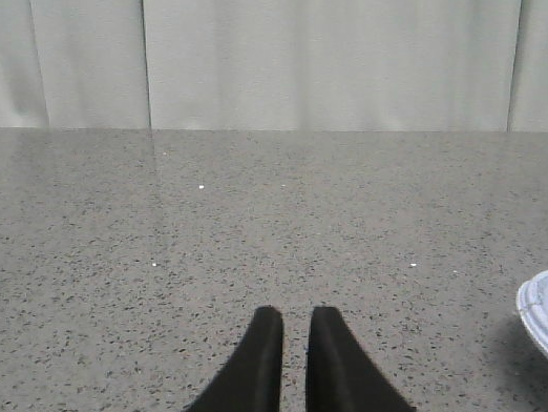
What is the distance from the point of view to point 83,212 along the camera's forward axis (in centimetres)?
41.5

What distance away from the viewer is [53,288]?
0.314 m

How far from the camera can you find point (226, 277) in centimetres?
32.1

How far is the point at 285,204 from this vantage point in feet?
1.401

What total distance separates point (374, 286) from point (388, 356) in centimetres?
6.4

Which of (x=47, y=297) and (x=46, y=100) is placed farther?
(x=46, y=100)

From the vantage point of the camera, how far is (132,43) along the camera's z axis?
58.1 centimetres

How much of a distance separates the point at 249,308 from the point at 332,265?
7.0cm

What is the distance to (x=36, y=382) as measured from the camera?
241 mm

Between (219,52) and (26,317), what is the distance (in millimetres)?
387

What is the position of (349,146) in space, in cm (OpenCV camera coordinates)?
(8.4, -6.6, 57.2)

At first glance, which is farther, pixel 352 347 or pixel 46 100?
pixel 46 100

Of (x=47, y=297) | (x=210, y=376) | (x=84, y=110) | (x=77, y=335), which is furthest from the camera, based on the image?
(x=84, y=110)

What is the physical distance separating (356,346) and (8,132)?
622 mm

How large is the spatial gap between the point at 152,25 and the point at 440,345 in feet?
1.533

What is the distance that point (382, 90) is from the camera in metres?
0.600

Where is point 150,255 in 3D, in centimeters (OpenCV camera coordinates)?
(-8.2, 3.3, 34.9)

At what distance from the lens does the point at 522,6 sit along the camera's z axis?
56.8 centimetres

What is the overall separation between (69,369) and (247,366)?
191mm

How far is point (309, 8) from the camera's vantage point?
1.853 ft

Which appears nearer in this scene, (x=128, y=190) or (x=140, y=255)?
(x=140, y=255)

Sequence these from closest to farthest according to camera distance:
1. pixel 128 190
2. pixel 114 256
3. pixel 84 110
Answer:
pixel 114 256, pixel 128 190, pixel 84 110

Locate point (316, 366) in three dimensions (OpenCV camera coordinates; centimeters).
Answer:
(0.8, 3.0, 9.6)
